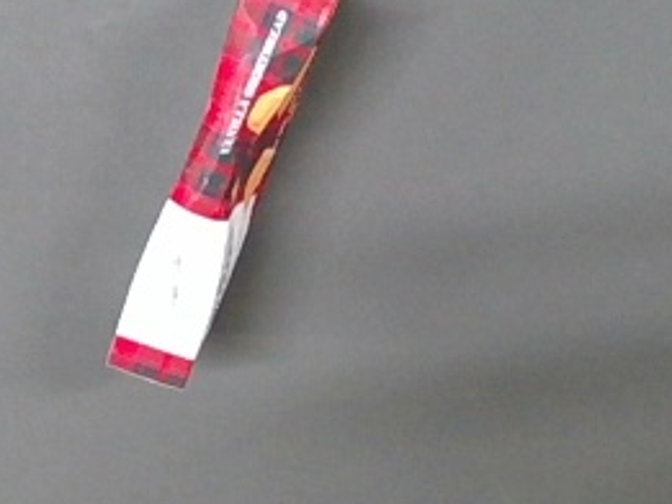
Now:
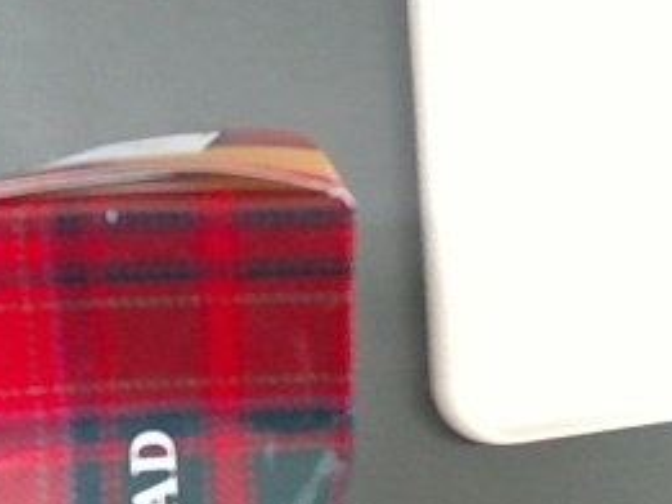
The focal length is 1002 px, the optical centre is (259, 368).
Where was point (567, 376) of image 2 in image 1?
out of view
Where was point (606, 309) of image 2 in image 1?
out of view
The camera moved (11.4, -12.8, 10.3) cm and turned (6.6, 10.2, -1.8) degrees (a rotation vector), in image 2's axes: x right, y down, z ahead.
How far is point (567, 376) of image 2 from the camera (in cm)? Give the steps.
In image 1: out of view, so can't triangulate
Estimated depth ≈ 48.3 cm
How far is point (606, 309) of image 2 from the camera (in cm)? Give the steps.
In image 1: out of view, so can't triangulate
Estimated depth ≈ 47.7 cm
